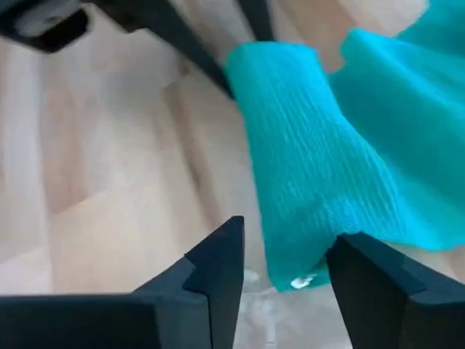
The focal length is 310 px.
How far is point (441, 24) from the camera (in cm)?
14.3
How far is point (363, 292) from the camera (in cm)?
7.6
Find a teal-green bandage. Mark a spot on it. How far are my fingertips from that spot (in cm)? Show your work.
Where the fingertips would meet: pixel (288, 228), depth ≈ 10.9 cm
Teal-green bandage: pixel (405, 145), depth ≈ 12.9 cm
Ahead = object depth − fingertip depth = 12.9 − 10.9 = 2.0 cm
Right of the fingertips ≈ 5.0 cm
Down from the fingertips ≈ -3.0 cm
Straight-line distance = √(ahead² + right² + down²) = √(2.0² + 5.0² + (-3.0)²) = 6.2 cm
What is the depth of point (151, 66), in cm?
19.9
